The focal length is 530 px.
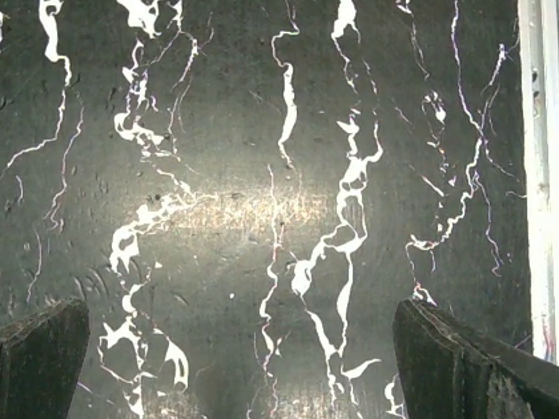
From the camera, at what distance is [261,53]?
0.325 m

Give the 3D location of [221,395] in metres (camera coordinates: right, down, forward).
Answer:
(-0.034, 0.110, 0.299)

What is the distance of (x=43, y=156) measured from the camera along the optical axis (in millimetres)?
309

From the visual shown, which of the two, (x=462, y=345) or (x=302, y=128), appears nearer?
(x=462, y=345)

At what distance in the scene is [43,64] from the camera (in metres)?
0.316

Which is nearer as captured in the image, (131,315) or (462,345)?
(462,345)

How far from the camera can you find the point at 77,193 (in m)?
0.308

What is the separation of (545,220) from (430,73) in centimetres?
11.7

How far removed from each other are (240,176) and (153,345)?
0.368 ft

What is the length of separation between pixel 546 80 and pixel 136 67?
0.843 ft

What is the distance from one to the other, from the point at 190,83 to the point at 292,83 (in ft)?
0.200

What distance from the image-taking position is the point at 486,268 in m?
0.319

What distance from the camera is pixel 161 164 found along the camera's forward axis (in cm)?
31.3

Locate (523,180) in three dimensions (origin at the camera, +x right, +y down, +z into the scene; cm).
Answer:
(15.1, -1.8, 32.8)

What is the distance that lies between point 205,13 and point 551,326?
11.33 inches

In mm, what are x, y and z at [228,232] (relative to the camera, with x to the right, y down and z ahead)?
(-31, 14, 311)

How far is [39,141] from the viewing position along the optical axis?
31.0 cm

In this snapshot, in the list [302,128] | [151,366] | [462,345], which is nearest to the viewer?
[462,345]

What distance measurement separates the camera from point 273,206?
31.5cm

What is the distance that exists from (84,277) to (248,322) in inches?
3.93

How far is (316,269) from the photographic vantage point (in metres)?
0.312

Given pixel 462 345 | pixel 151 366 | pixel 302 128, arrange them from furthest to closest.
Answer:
pixel 302 128 → pixel 151 366 → pixel 462 345

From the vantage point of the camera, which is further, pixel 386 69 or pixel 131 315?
pixel 386 69
